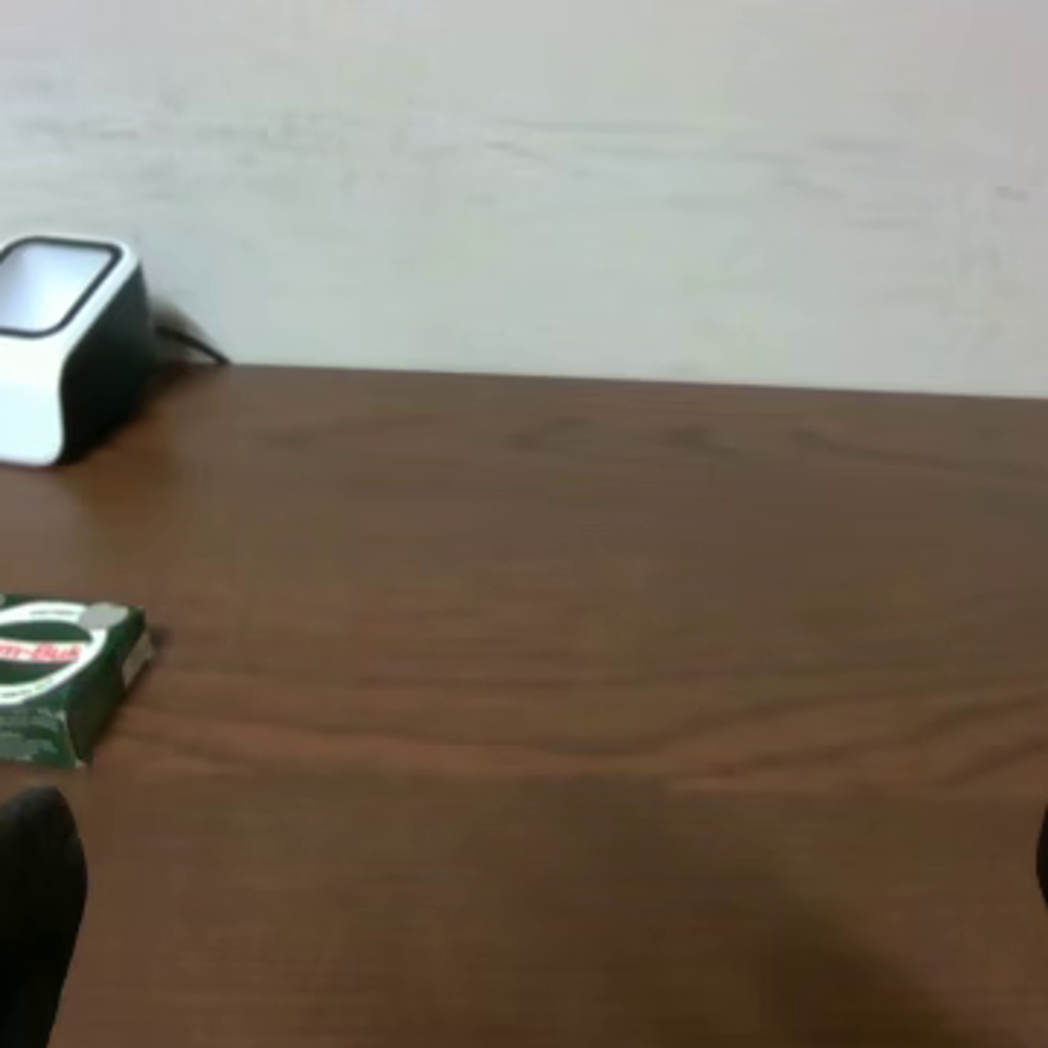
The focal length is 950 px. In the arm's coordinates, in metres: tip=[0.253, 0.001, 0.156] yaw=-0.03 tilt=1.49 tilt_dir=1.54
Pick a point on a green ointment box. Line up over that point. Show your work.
Green ointment box: at (13, 697)
Spot straight below the gripper: below the picture
Error right in the picture ≈ -0.171 m
Error up in the picture ≈ 0.176 m
Picture right, in the arm's axes = (cos(yaw), sin(yaw)) = (cos(-0.03), sin(-0.03)) = (1.000, -0.030)
Picture up, in the arm's axes = (-sin(yaw), cos(yaw)) = (0.030, 1.000)
Move = error right × picture right + error up × picture up = -0.171 × (1.000, -0.030) + 0.176 × (0.030, 1.000) = (-0.166, 0.181) m
Goal = tip + move = (0.253, 0.001) + (-0.166, 0.181) = (0.087, 0.182) m
Distance to move = √((-0.166)² + 0.181²) = 0.246 m
Lined up to begin with (within 0.02 m)? 0.246 ≥ 0.02, so no
